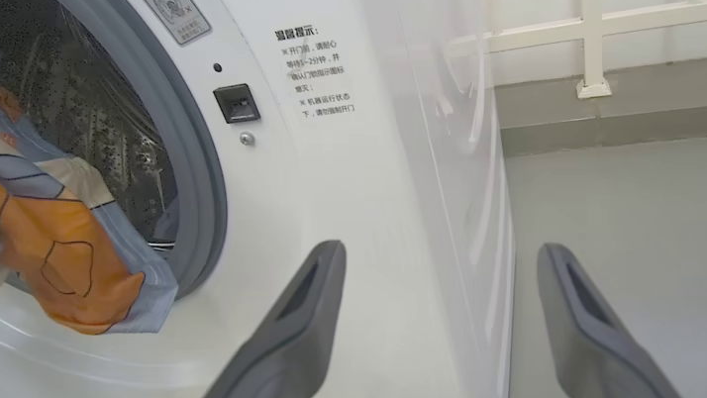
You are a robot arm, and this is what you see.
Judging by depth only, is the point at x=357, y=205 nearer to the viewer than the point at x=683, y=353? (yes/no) yes
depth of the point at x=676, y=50 35.7 inches
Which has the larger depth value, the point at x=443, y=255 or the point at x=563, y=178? the point at x=563, y=178
